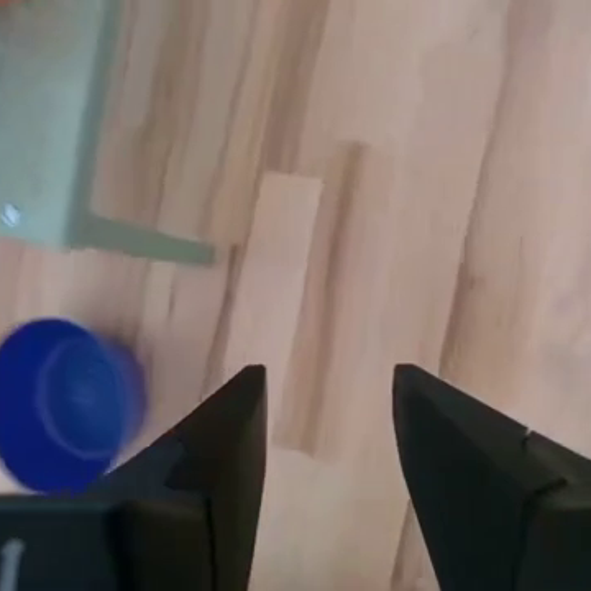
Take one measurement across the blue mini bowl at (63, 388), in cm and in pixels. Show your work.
True size ~ 10.9 cm
Edges: (21, 482), (95, 335)
Size in pixels = sqrt((95 - 21)**2 + (482 - 335)**2) = 165 px
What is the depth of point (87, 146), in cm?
22.0
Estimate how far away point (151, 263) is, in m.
0.374
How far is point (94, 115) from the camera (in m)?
0.219
